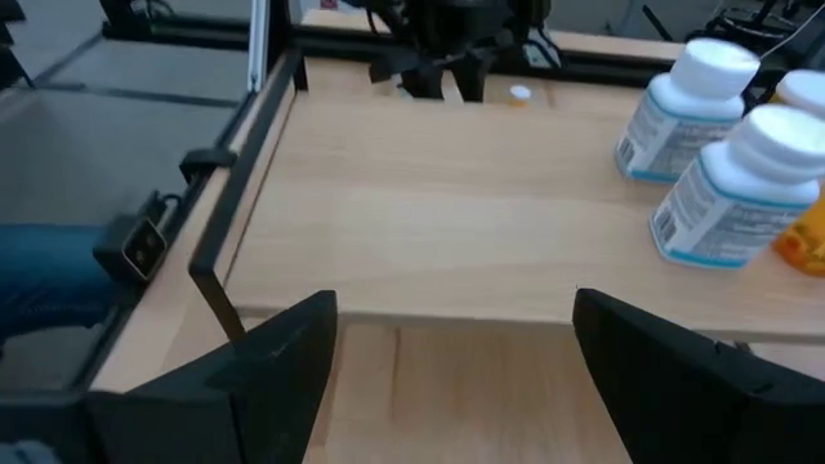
the round white cap at (714,68) fingertip range (centimetres) ... 21.7
tool tip to the white bottle at (691,105) along axis (centimetres) ... 15.3
up/down move to align with the white bottle at (691,105) (tool frame) (centimetres) ... up: 4.1
the white bottle at (691,105) lateral offset (centimetres) ... right: 14.9
